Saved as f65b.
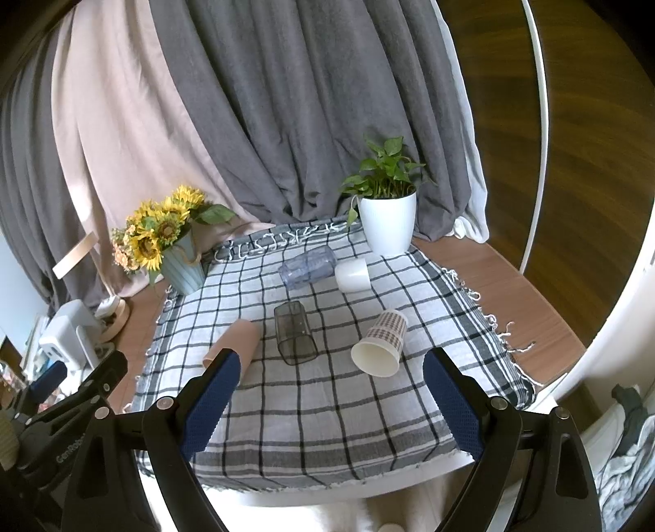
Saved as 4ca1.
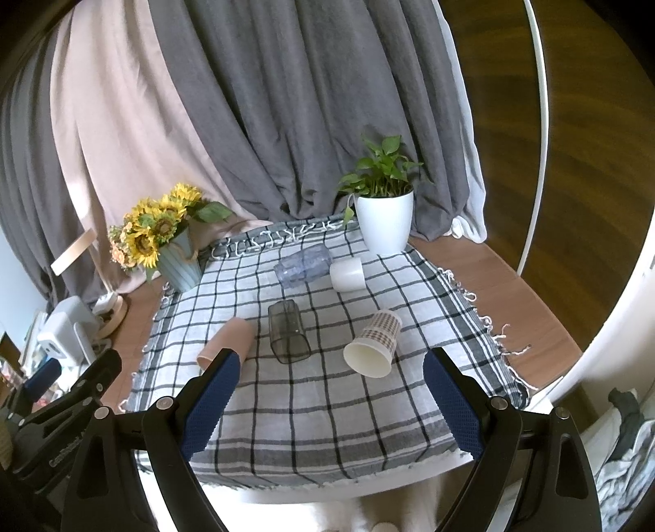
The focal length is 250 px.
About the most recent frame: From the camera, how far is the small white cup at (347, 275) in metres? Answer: 0.487
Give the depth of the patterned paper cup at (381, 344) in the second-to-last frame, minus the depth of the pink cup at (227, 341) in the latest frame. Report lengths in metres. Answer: -0.055
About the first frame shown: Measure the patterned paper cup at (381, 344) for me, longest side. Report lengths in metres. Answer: 0.105
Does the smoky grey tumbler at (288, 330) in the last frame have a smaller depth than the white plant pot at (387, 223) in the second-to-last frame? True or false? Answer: True.
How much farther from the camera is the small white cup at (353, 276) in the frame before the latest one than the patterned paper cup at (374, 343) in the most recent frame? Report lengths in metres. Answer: 0.154
